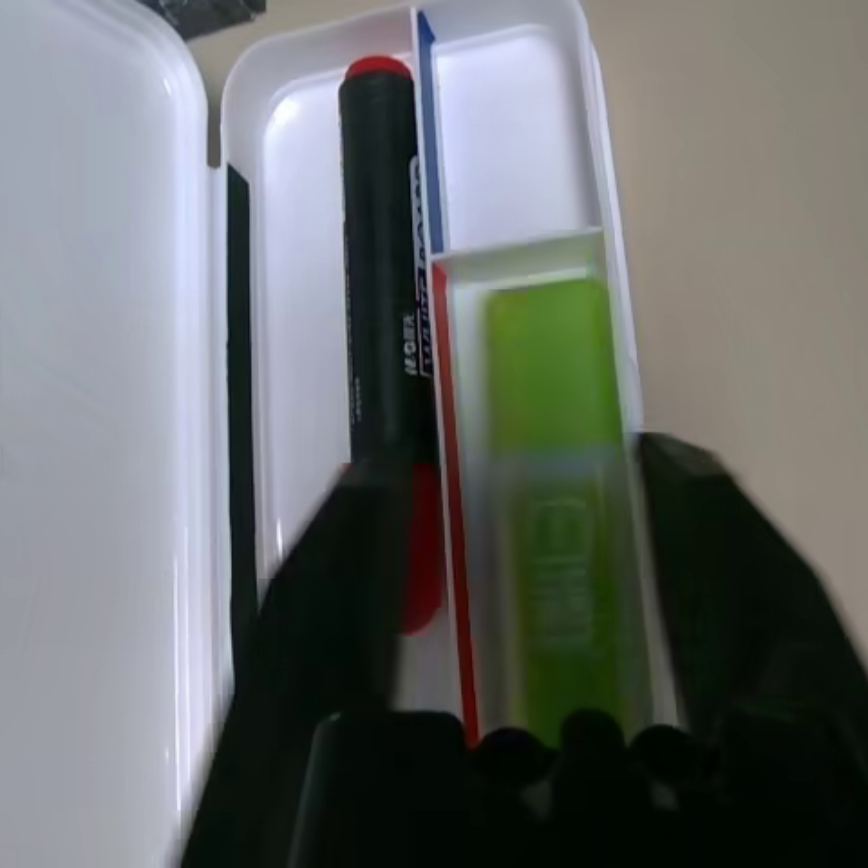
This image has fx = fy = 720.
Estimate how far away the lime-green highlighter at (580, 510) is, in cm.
14.0
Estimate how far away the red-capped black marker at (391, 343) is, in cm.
15.1
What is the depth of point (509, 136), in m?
0.162
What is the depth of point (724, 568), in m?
0.089
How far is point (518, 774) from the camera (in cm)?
6.3
